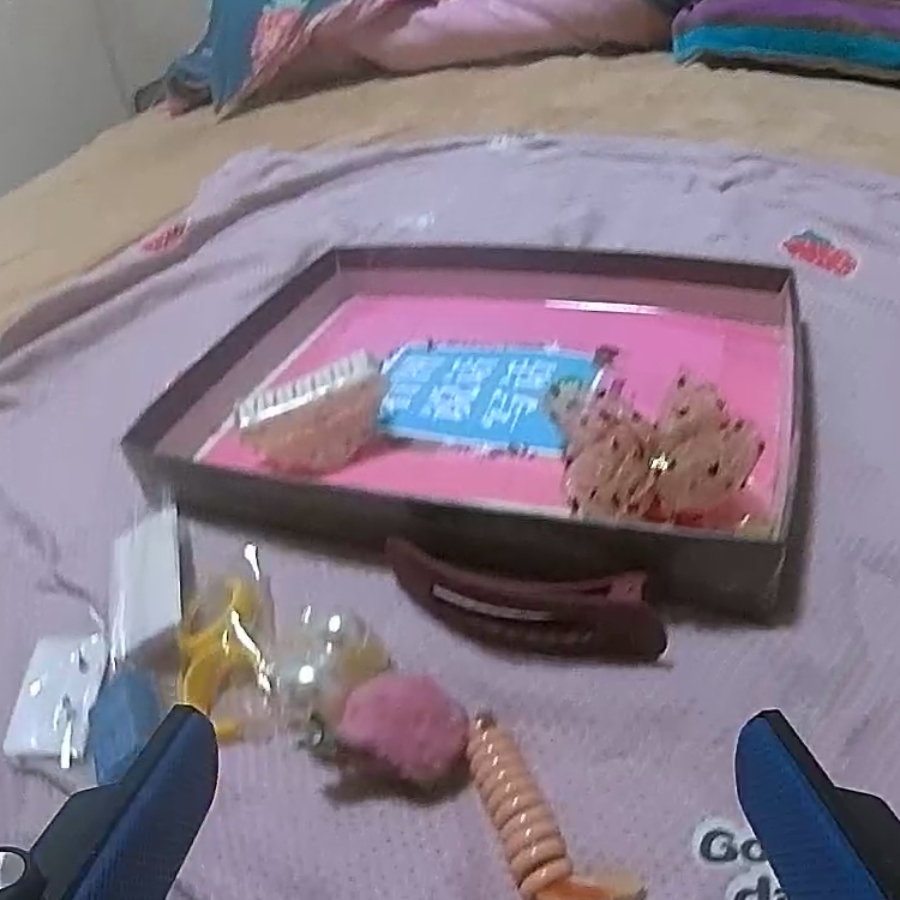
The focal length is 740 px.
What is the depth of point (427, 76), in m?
1.17
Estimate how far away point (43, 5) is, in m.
1.86
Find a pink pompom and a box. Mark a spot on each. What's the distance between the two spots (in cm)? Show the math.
Pink pompom: pixel (399, 719), depth ≈ 22.3 cm
Box: pixel (725, 323), depth ≈ 40.0 cm
Offset across the image ≈ 24.5 cm
Depth offset = 40.0 - 22.3 = 17.7 cm
Distance = √(offset across the image² + depth offset²) = √(24.5² + 17.7²) = 30.2 cm
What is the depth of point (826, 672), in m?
0.23
